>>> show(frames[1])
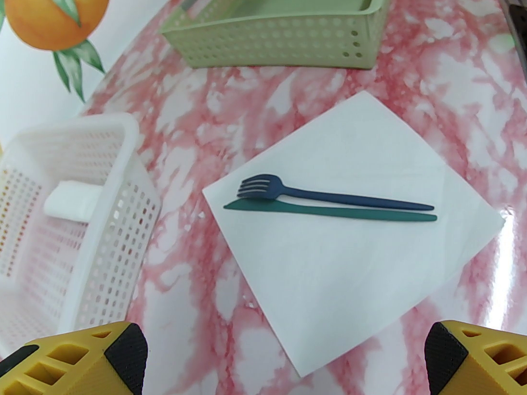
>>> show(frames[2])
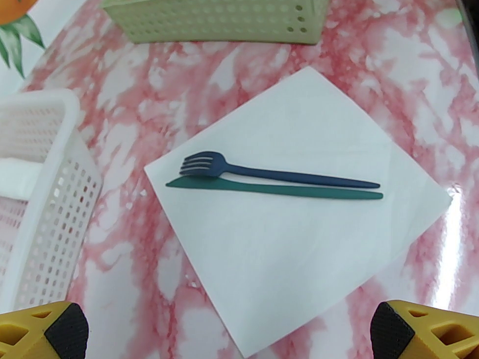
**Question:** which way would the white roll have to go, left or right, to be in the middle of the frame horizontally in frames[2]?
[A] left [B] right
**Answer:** [B] right

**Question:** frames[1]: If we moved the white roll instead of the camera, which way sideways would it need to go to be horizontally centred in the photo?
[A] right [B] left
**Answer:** [A] right

